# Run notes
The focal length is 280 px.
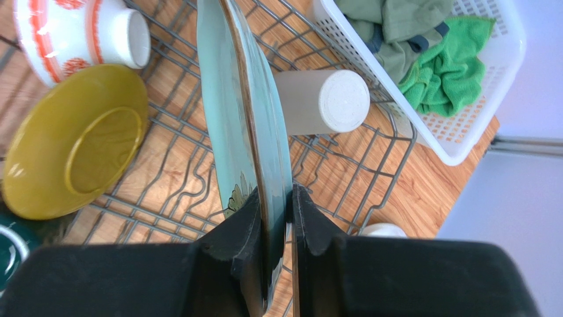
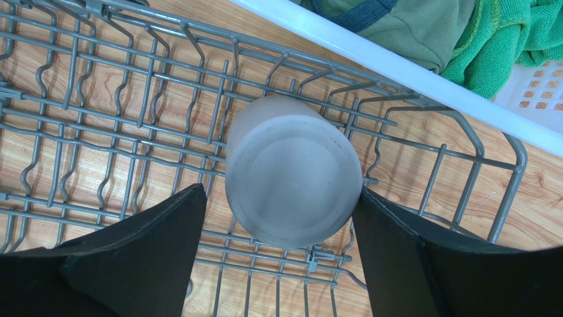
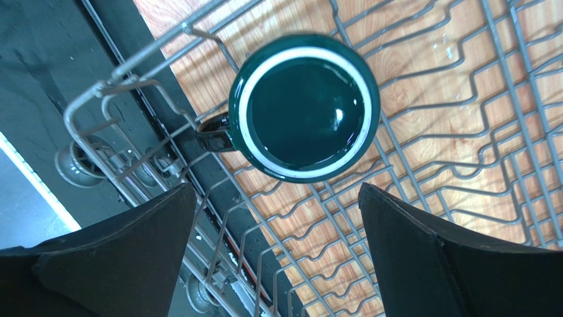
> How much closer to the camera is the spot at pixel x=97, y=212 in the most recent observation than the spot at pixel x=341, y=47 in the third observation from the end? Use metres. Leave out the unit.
0.081
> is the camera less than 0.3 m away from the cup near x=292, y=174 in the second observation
Yes
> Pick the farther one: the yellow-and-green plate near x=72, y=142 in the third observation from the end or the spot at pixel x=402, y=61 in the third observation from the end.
spot at pixel x=402, y=61 in the third observation from the end
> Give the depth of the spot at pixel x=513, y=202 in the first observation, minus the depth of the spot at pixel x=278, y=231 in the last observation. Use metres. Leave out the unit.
0.307
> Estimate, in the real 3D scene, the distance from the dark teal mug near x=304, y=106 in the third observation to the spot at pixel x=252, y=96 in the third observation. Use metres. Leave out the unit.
0.027
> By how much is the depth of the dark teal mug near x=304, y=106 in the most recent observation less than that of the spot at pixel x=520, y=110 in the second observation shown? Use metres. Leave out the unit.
0.125
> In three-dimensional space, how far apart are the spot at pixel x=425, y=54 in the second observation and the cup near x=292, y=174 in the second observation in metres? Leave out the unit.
0.154
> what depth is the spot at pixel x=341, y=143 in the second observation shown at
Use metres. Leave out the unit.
0.120
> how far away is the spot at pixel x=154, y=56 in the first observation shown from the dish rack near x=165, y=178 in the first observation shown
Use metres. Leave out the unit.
0.145
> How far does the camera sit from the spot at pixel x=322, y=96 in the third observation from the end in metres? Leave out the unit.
0.266
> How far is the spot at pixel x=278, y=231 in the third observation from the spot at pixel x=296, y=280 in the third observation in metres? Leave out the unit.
0.065
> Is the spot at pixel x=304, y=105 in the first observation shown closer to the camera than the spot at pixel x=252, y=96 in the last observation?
No
